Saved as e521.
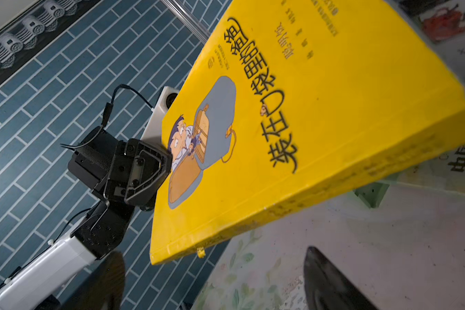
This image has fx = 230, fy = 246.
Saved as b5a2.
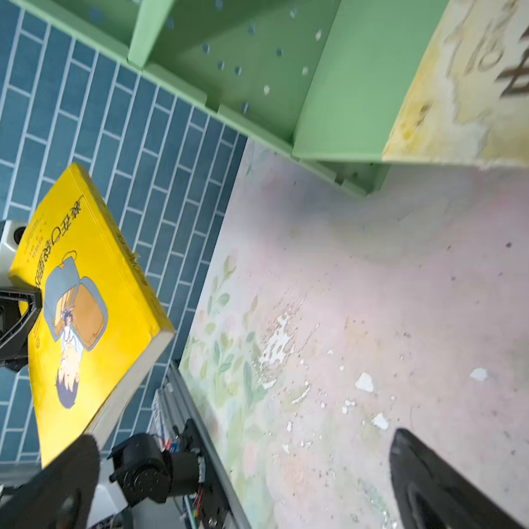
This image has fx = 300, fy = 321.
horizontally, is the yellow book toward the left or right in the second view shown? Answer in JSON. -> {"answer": "left"}
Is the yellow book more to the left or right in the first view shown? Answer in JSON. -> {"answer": "right"}
